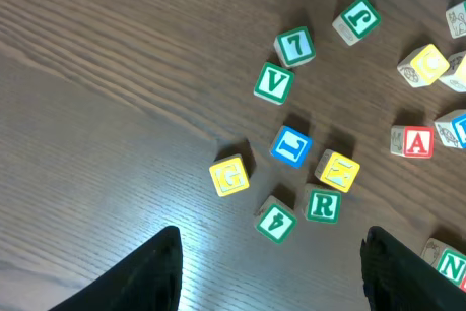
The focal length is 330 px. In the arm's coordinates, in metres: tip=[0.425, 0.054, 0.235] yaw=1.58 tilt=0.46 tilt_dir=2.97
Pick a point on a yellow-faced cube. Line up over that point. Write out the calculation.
Yellow-faced cube: pixel (227, 170)
Where the gripper would land: (246, 160)
Error right in the image ≈ -0.018 m
Error up in the image ≈ -0.006 m
Image right, in the arm's axes = (cos(yaw), sin(yaw)) = (cos(1.58), sin(1.58)) = (-0.009, 1.000)
Image up, in the arm's axes = (-sin(yaw), cos(yaw)) = (-1.000, -0.009)
Move = error right · image right + error up · image up = -0.018 · (-0.009, 1.000) + (-0.006) · (-1.000, -0.009) = (0.006, -0.018) m
Goal = tip + move = (0.425, 0.054) + (0.006, -0.018) = (0.431, 0.036) m
Distance to move = √(0.006² + (-0.018)²) = 0.019 m
Lined up before moving (within 0.02 m)? 0.019 < 0.02, so yes
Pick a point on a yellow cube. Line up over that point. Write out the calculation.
Yellow cube: pixel (464, 77)
Where the gripper would land: (246, 160)
Error right in the image ≈ 0.208 m
Error up in the image ≈ 0.084 m
Image right, in the arm's axes = (cos(yaw), sin(yaw)) = (cos(1.58), sin(1.58)) = (-0.009, 1.000)
Image up, in the arm's axes = (-sin(yaw), cos(yaw)) = (-1.000, -0.009)
Move = error right · image right + error up · image up = 0.208 · (-0.009, 1.000) + 0.084 · (-1.000, -0.009) = (-0.086, 0.207) m
Goal = tip + move = (0.425, 0.054) + (-0.086, 0.207) = (0.339, 0.261) m
Distance to move = √((-0.086)² + 0.207²) = 0.224 m
Lined up before moving (within 0.02 m)? 0.224 ≥ 0.02, so no
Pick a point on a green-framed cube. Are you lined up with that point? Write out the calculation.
Green-framed cube: pixel (292, 43)
Where the gripper would land: (246, 160)
Error right in the image ≈ 0.040 m
Error up in the image ≈ 0.113 m
Image right, in the arm's axes = (cos(yaw), sin(yaw)) = (cos(1.58), sin(1.58)) = (-0.009, 1.000)
Image up, in the arm's axes = (-sin(yaw), cos(yaw)) = (-1.000, -0.009)
Move = error right · image right + error up · image up = 0.040 · (-0.009, 1.000) + 0.113 · (-1.000, -0.009) = (-0.113, 0.039) m
Goal = tip + move = (0.425, 0.054) + (-0.113, 0.039) = (0.312, 0.093) m
Distance to move = √((-0.113)² + 0.039²) = 0.120 m
Lined up (within 0.02 m)? 0.120 ≥ 0.02, so no
